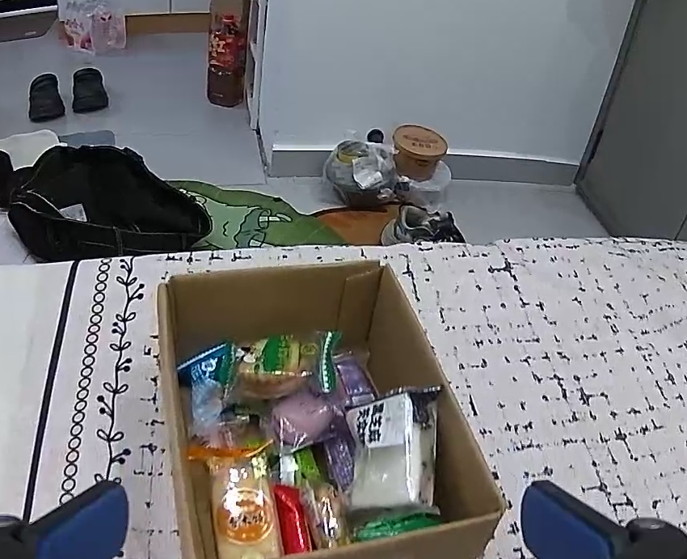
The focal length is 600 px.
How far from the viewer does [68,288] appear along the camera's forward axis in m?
0.487

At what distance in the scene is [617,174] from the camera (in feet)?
5.113

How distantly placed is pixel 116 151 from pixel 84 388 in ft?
2.740

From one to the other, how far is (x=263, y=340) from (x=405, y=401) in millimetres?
120

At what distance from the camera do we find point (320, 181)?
5.070 feet

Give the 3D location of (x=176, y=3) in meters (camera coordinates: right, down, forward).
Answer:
(-0.688, -1.181, 2.287)

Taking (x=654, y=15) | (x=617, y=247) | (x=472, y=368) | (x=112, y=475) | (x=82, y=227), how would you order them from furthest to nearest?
(x=654, y=15)
(x=82, y=227)
(x=617, y=247)
(x=472, y=368)
(x=112, y=475)

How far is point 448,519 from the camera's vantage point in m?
0.335

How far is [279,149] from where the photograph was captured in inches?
60.06

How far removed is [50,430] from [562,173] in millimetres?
1649

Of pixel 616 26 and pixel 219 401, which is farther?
pixel 616 26

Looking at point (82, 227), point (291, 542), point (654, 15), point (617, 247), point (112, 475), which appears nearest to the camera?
point (291, 542)

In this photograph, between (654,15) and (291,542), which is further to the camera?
(654,15)

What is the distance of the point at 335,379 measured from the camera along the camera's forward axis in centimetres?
37.7

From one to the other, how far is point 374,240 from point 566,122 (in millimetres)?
731

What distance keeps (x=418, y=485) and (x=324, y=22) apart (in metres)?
1.282

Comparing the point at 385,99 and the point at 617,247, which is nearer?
the point at 617,247

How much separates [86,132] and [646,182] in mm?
1580

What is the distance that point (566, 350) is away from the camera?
506mm

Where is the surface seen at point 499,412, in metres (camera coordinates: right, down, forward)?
(0.122, 0.102, 0.449)

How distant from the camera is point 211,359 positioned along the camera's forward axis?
40.4 centimetres

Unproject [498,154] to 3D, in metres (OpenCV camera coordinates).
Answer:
(0.441, -0.362, 1.662)

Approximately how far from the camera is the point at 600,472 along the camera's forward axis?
41.0cm
